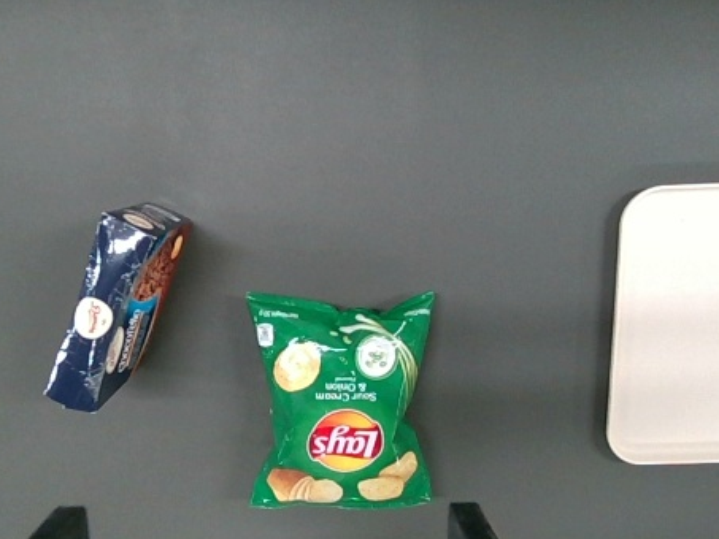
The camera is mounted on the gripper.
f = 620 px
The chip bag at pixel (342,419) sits 51.4cm from the camera.
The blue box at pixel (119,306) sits 44.1cm from the camera.
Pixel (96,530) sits 58.4cm from the camera.
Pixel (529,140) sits 55.2cm from the camera.
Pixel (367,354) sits 51.3cm from the camera.
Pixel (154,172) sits 53.1cm from the camera.
